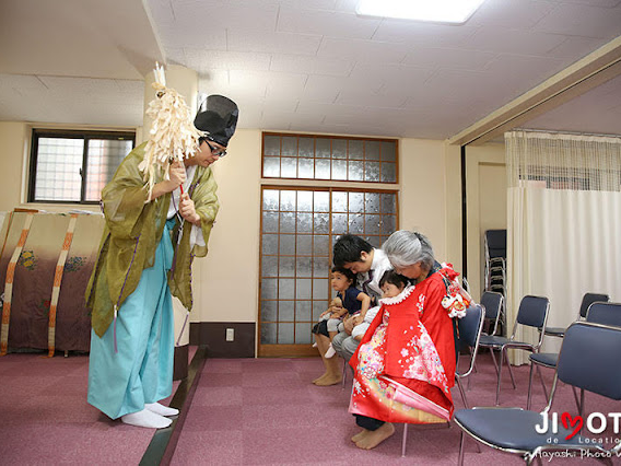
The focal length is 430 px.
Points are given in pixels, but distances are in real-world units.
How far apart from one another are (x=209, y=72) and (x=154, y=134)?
2.04 metres

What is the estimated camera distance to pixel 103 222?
4.41 metres

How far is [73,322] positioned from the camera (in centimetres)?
408

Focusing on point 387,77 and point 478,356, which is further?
point 478,356

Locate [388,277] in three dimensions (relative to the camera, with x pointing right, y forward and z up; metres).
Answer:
(0.44, 2.47, -0.25)

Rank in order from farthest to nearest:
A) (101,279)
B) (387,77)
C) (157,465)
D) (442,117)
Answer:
(442,117)
(387,77)
(101,279)
(157,465)

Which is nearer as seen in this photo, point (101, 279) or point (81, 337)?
point (101, 279)

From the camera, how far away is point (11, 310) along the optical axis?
407 centimetres

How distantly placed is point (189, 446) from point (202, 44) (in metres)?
2.67

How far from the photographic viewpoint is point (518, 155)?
15.7ft

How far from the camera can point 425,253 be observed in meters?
2.28

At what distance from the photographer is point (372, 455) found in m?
2.26

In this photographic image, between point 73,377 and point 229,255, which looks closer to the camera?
point 73,377

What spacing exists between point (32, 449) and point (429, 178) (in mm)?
4663

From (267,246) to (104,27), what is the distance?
112 inches

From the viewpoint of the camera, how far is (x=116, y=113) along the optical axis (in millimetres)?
4648

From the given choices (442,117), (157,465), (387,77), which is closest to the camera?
(157,465)

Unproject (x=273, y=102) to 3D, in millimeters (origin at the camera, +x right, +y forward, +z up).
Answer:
(-358, 4204, 1272)

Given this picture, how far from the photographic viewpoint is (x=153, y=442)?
199 cm

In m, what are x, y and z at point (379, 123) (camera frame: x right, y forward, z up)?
(0.76, 4.79, 1.21)

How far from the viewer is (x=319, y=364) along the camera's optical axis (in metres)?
4.52

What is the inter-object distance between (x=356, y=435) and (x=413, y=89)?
2.90 metres

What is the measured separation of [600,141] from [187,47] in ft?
14.9
